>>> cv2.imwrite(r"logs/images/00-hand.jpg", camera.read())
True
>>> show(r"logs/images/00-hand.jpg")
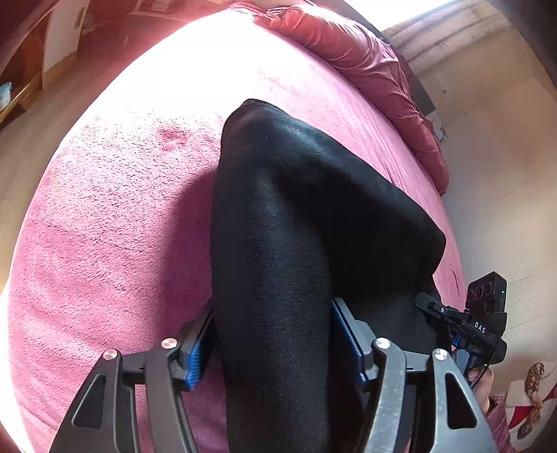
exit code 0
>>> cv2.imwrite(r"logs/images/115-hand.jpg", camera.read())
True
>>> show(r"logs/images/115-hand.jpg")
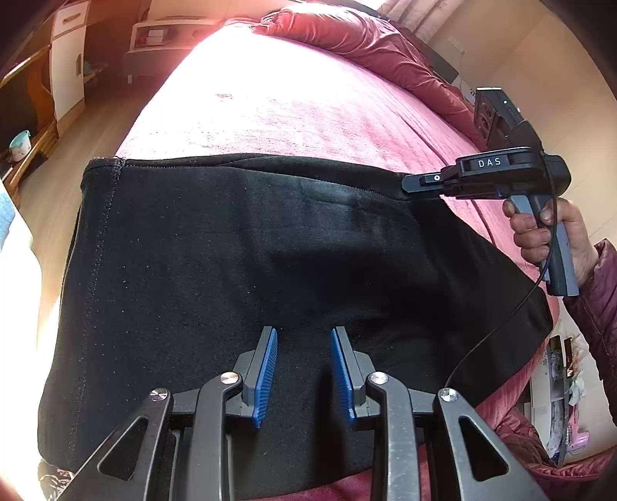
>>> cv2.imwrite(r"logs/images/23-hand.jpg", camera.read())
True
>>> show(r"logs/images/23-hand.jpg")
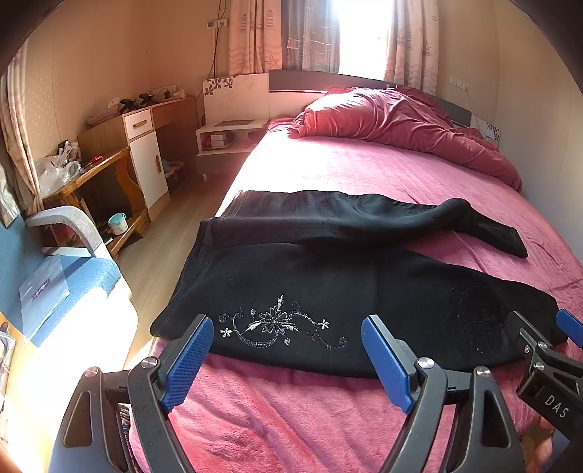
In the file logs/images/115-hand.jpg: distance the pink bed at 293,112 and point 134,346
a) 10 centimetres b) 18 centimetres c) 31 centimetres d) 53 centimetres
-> c
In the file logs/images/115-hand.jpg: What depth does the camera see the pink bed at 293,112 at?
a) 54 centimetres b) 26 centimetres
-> b
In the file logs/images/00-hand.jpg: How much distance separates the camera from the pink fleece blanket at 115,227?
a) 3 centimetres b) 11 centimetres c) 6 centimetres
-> b
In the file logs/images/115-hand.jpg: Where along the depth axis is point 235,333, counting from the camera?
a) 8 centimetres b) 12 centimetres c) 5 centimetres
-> b
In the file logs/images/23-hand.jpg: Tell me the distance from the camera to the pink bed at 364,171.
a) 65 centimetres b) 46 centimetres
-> a
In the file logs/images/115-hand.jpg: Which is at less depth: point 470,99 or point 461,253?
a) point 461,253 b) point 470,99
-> a
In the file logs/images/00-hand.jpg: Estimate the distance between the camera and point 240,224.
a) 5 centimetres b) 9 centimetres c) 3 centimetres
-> b
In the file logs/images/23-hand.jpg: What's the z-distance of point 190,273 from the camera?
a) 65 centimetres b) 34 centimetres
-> b
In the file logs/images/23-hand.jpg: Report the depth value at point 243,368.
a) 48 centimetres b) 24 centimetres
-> b
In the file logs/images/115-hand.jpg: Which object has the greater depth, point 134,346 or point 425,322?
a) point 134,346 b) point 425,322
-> b
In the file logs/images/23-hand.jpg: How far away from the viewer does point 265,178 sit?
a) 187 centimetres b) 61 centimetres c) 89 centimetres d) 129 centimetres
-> b
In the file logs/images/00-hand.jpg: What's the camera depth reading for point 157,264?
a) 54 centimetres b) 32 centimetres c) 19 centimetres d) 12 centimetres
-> d
